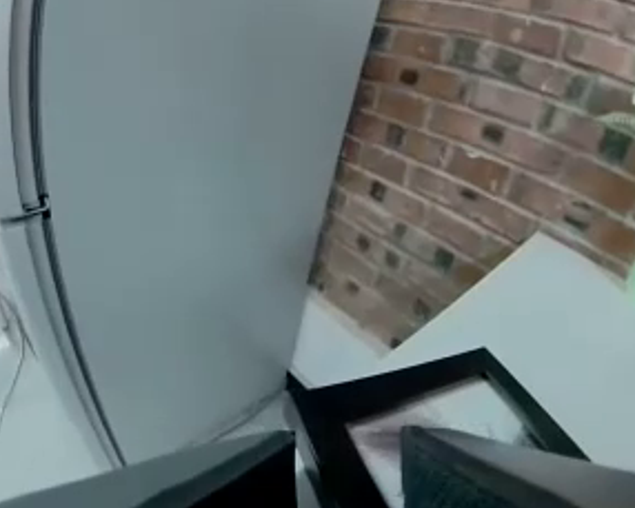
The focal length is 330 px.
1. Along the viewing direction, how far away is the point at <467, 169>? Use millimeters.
525
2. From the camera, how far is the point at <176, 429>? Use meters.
0.668
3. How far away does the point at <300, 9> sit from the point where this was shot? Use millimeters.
414
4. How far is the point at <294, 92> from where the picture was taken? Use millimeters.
483
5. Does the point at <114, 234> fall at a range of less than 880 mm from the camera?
Yes
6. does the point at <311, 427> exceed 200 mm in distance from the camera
No
